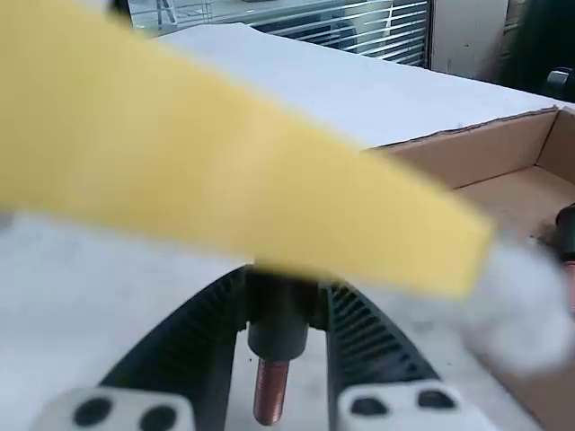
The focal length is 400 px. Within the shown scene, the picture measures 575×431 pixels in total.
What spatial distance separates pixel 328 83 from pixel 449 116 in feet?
0.44

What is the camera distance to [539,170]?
27.0cm

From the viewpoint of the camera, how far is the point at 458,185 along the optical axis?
0.25 meters

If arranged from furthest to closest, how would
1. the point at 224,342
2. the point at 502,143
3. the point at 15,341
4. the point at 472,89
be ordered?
1. the point at 472,89
2. the point at 502,143
3. the point at 15,341
4. the point at 224,342

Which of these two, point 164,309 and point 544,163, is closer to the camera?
point 164,309

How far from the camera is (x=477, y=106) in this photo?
1.262ft

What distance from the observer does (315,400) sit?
0.15 m

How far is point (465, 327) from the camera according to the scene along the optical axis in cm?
17.1

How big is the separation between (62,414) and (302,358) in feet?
0.34

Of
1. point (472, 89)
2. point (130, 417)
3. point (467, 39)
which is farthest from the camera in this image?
point (467, 39)

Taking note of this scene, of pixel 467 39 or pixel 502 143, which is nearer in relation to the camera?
pixel 502 143

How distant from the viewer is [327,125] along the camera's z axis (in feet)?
1.14

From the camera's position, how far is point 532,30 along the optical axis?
4.310 ft

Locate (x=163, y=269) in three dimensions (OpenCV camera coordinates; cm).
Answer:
(-6.6, 2.7, 20.3)

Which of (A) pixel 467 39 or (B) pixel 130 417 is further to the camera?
(A) pixel 467 39

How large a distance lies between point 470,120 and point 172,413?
0.36 metres

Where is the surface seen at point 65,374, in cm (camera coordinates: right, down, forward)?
(-8.9, 6.1, 15.6)

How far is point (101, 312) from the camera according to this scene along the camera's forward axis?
0.594 ft

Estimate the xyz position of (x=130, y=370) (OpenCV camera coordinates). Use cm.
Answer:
(-3.4, 3.2, 8.3)

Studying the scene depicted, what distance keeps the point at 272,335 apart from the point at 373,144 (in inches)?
9.12

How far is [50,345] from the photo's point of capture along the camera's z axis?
0.548 feet

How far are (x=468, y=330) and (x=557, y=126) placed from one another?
16.5cm

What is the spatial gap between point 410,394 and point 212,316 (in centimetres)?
5.0
